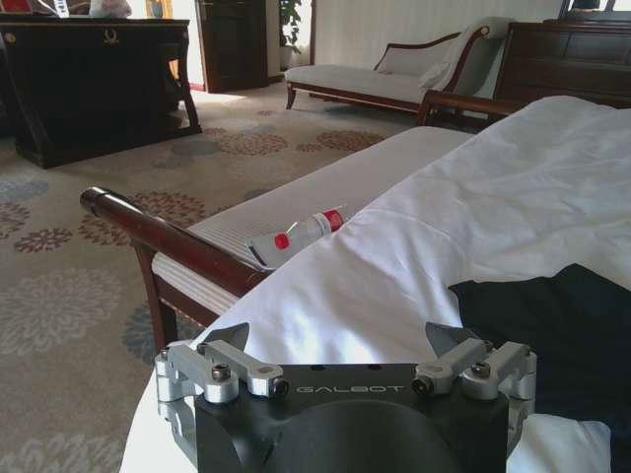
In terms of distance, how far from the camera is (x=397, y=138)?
5.308 ft

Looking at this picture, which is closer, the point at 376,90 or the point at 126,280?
the point at 126,280

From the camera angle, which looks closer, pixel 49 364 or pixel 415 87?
pixel 49 364

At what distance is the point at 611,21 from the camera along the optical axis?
8.238ft

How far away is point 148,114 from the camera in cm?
294.0

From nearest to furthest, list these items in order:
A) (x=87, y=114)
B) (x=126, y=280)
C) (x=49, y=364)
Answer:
1. (x=49, y=364)
2. (x=126, y=280)
3. (x=87, y=114)

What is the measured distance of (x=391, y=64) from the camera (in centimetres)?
366.7

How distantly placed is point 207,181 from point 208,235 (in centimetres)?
145.0

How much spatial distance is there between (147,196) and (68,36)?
1.033m

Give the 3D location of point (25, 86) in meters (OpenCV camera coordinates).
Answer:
(-1.558, -0.833, 2.062)

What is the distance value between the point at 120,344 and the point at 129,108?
218.3cm

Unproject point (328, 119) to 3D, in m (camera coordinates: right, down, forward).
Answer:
(0.109, -1.118, 3.553)

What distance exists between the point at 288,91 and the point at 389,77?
3.289ft

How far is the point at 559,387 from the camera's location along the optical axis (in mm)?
335

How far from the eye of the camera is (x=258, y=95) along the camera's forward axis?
4359 millimetres

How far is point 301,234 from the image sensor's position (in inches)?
31.79

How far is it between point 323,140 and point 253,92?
1960 mm

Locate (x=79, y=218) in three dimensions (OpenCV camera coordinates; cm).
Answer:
(-110.6, -11.0, 180.1)

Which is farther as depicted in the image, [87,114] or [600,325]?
[87,114]

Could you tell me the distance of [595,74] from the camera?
257.2 centimetres

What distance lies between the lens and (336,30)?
3984 mm

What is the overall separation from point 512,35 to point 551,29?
246mm

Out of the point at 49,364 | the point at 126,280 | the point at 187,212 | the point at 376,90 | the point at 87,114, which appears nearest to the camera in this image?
the point at 49,364
